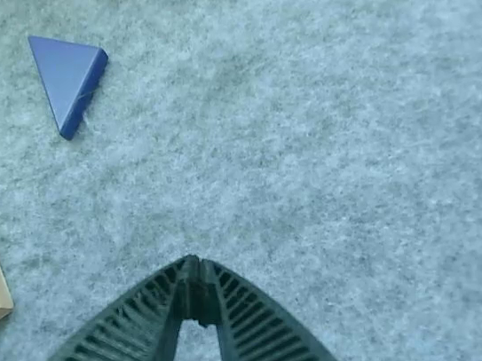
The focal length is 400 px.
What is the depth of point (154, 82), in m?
0.190
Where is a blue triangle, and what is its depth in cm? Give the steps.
Position in the image: (70, 67)
Endpoints: (45, 89), (104, 69)
Size in pixels = sqrt((104 - 45)**2 + (89 - 69)**2) = 62 px
Physical size ~ 2.9 cm
Depth = focal length * physical size / size in pixels = 400 * 2.9 / 62 = 18.7 cm
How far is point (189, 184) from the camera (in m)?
0.169
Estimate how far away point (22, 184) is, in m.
0.190
